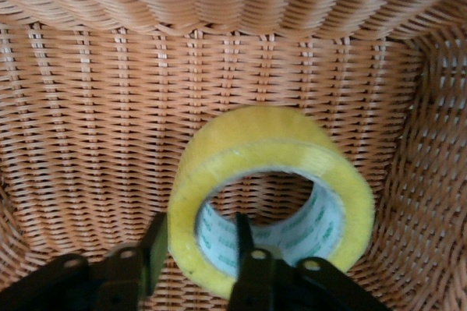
What lateral offset do the fingertips have to make up to be aligned with the brown basket @ (111, 44)?
A) 5 cm right
B) 5 cm left
B)
Please tell me if, in the camera image, the end effector must shift up or down to be aimed at the brown basket @ (111, 44).
A) down
B) up
B)
How far do the fingertips need to slide left or right to match up with the tape @ (256, 139)?
A) 3 cm left
B) 3 cm right
B)
How far should the fingers shift up or down, in the wrist frame, to be in line with the tape @ (256, 139)?
A) 6 cm up
B) 6 cm down
A)
tcp to the brown basket @ (111, 44) along the approach axis, how far
Roughly is fine.
2 cm.
